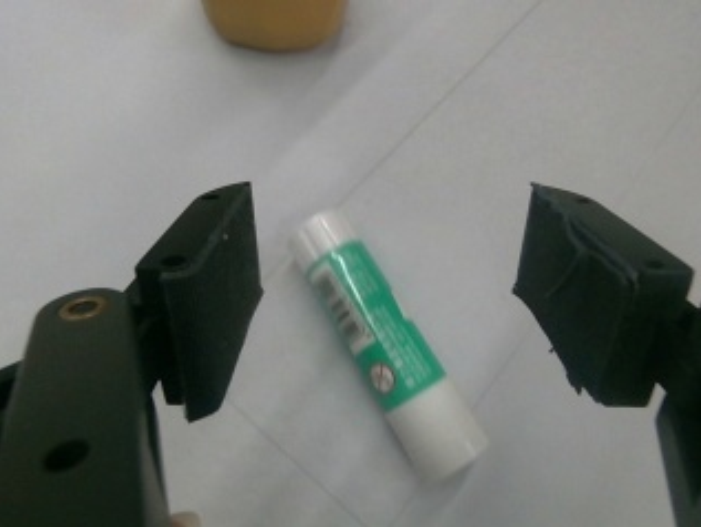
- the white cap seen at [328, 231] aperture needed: 1.3 centimeters
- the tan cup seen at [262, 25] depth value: 20.6 centimeters
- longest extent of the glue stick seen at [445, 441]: 9.6 centimeters
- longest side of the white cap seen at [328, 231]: 2.1 centimeters
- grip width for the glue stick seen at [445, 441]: 2.3 centimeters
